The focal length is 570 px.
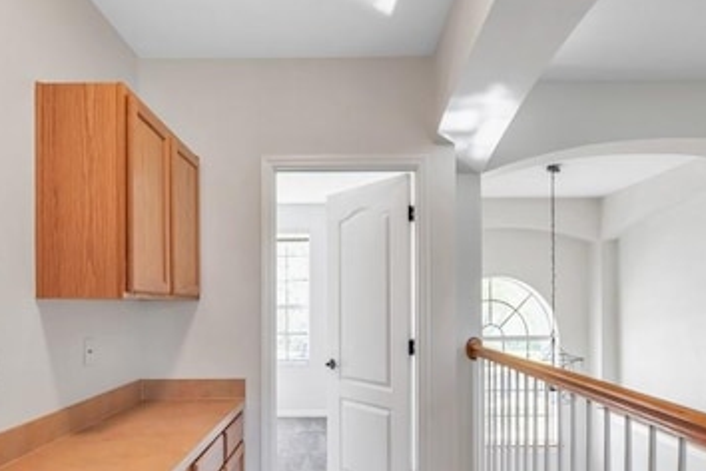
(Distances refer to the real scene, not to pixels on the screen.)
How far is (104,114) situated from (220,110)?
1046 mm

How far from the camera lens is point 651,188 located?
5.63 meters

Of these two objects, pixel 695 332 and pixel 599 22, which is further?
pixel 695 332

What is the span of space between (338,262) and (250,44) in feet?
4.73

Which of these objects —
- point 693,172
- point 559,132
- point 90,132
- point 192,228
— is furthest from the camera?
point 693,172

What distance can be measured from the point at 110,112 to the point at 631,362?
621cm

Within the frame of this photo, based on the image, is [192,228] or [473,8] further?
[192,228]

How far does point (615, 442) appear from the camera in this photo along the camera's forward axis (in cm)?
475

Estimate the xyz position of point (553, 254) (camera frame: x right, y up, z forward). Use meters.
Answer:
(2.43, -0.26, 6.94)

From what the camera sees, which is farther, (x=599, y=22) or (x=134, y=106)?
(x=599, y=22)

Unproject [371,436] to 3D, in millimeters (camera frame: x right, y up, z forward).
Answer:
(110, -1178, 3209)

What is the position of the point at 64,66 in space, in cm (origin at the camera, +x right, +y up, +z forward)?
(-108, 62, 218)

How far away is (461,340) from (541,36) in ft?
5.48

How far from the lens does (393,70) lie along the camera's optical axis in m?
2.97

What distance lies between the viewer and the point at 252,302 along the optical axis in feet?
9.31

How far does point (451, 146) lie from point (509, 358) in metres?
1.13

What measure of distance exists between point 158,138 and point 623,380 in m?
6.10

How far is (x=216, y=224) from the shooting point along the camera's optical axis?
2885 millimetres

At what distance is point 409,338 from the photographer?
300cm

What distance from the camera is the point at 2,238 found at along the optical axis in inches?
67.6

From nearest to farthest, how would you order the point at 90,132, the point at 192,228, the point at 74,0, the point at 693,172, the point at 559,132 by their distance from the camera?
1. the point at 90,132
2. the point at 74,0
3. the point at 192,228
4. the point at 559,132
5. the point at 693,172

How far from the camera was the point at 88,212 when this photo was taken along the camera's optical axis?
1.90 m

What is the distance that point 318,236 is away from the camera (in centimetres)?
636
